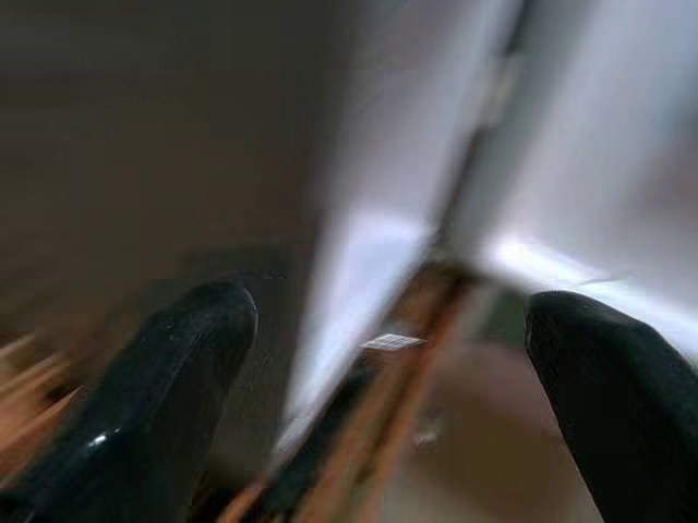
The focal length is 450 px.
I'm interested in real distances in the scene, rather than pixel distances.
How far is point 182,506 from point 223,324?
30 mm

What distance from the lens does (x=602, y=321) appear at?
7.7 centimetres

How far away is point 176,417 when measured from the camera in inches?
2.54

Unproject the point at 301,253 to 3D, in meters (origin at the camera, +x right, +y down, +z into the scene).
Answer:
(-0.017, -0.003, 0.167)

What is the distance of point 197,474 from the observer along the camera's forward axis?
7.5cm

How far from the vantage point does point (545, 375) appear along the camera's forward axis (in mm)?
95

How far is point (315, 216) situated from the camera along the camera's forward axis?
15.9 cm

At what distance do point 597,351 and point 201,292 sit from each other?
0.072 m

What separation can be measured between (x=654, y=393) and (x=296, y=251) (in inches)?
4.90

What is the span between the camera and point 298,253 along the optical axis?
16.7 centimetres

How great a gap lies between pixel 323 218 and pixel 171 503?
0.107m

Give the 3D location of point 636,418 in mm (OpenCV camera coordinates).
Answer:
(43, 24, 65)

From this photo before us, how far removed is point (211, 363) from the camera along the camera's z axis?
75 millimetres

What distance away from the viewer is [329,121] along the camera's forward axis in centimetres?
14.1

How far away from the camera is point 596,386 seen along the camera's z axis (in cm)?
7.5

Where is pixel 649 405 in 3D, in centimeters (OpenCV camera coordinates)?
(4.3, 2.1, 6.3)
